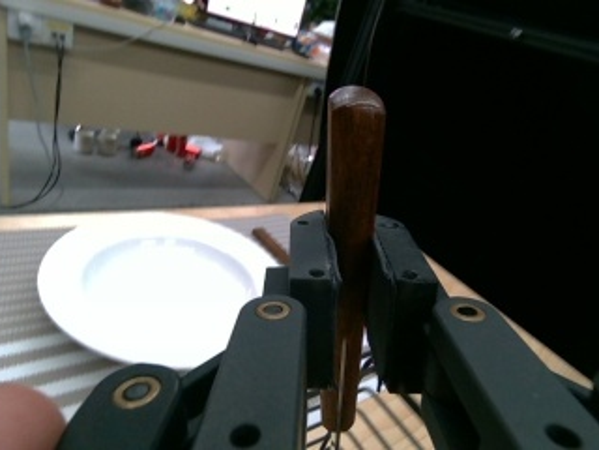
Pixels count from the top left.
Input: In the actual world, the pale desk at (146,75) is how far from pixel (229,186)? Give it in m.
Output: Approximately 0.81 m
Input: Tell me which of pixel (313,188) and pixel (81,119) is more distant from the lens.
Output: Pixel (313,188)
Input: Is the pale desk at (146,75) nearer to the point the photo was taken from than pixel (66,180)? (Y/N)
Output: Y
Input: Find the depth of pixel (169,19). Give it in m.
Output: Approximately 1.58 m
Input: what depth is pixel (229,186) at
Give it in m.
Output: Approximately 2.22 m
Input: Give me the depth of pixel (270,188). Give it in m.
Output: Approximately 2.21 m
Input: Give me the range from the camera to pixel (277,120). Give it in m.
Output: Approximately 1.95 m
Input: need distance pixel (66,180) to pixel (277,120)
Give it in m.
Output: Approximately 0.97 m
